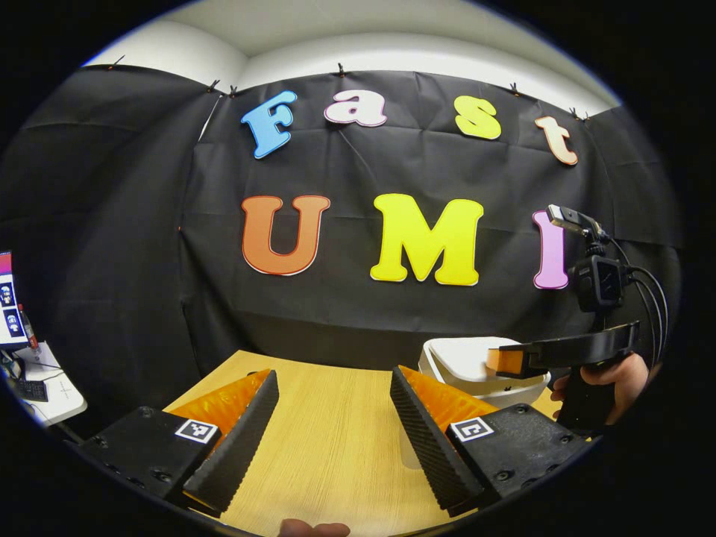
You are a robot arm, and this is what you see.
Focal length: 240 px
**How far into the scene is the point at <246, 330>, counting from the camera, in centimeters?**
It's about 75.7 centimeters away.

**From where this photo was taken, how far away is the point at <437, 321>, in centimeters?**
72.9 centimeters.

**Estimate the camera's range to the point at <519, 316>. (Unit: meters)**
Its depth is about 0.628 meters.

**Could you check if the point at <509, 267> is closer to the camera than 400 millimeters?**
No.

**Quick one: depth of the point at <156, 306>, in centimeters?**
Its depth is about 61.4 centimeters.

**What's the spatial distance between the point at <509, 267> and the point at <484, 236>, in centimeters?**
Around 14.0 centimeters.

